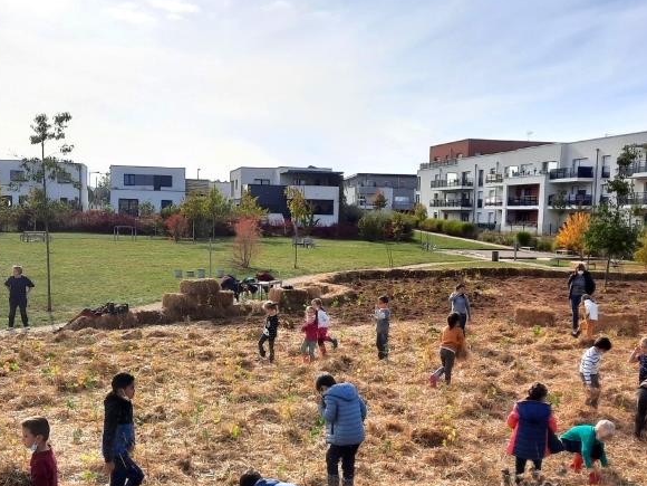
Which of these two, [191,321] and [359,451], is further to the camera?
[191,321]

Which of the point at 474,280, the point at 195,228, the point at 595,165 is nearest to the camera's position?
the point at 474,280

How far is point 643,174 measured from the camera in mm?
61425

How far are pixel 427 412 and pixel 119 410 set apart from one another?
18.3 ft

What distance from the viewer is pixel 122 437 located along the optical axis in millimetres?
6826

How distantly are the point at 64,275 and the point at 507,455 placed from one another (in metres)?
25.5

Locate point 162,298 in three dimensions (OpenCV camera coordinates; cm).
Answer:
(-523, 181, 2219)

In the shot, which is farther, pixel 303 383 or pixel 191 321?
pixel 191 321

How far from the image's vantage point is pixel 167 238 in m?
61.9

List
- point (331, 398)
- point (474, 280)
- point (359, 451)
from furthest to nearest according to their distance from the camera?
point (474, 280) > point (359, 451) > point (331, 398)

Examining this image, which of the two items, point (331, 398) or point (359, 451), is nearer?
point (331, 398)

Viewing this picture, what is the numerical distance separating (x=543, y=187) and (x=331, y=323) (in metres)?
58.5

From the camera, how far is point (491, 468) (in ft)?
28.1

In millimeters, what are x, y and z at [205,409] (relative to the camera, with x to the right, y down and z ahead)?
(-1883, 2657, 10890)

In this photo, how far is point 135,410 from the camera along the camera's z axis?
10.5m

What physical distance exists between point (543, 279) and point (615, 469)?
2397 cm

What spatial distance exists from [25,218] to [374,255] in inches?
1366

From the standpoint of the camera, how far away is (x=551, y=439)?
7.89 meters

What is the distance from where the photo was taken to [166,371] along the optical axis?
13.3 meters

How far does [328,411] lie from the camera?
24.6 feet

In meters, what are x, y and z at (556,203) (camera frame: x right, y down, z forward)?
(22.66, -3.69, 70.67)

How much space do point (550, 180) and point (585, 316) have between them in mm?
57501

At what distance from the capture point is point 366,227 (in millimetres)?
66575
